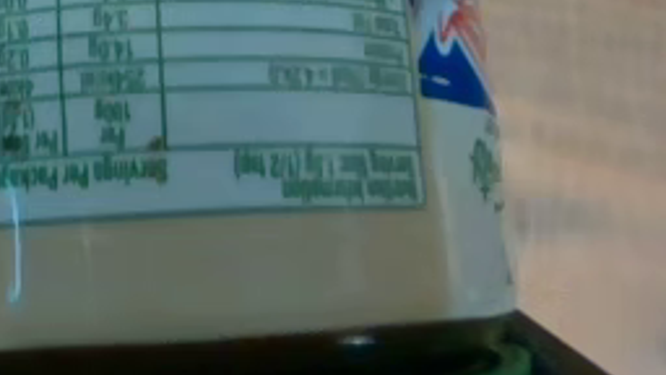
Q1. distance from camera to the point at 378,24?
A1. about 6.9cm

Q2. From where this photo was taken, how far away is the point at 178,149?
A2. about 6.0cm

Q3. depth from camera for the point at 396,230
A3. about 6.8cm

